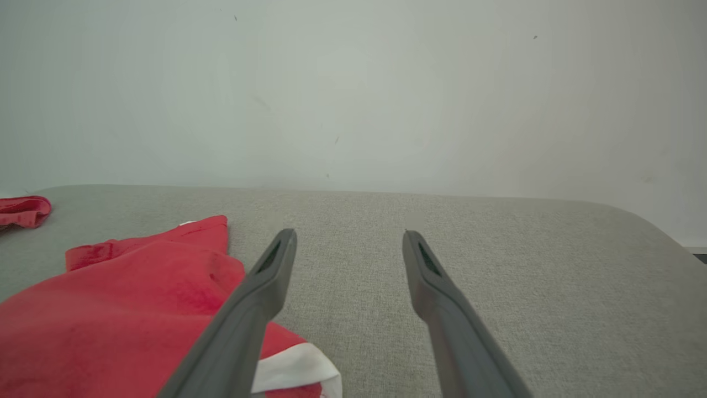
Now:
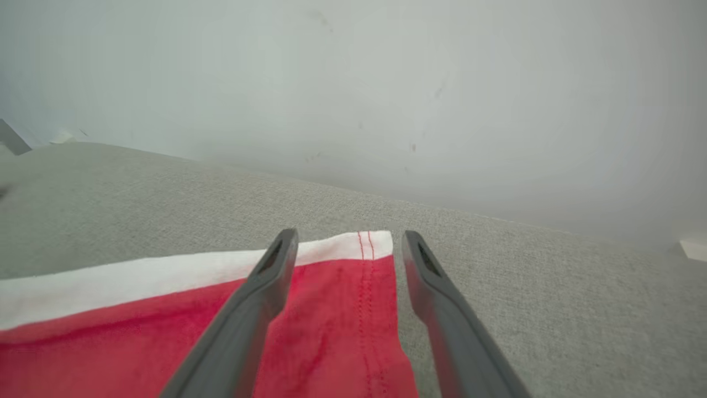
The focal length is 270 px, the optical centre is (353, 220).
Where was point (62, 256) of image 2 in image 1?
[105, 224]
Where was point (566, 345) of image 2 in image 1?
[334, 210]
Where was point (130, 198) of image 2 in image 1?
[132, 202]
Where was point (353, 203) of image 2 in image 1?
[263, 191]
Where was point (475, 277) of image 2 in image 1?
[310, 202]
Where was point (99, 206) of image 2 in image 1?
[111, 207]
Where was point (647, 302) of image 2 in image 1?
[362, 200]
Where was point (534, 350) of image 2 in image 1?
[324, 212]
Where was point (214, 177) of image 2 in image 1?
[183, 191]
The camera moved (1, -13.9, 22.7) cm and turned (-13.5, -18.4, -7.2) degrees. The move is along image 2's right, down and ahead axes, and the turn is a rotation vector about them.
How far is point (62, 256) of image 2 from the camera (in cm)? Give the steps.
Match in image 1: (105, 224)
Lens distortion: too large to triangulate
Estimated depth ~ 17.5 cm
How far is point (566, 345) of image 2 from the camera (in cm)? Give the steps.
Match in image 1: (334, 210)
Lens distortion: too large to triangulate
Estimated depth ~ 10.2 cm
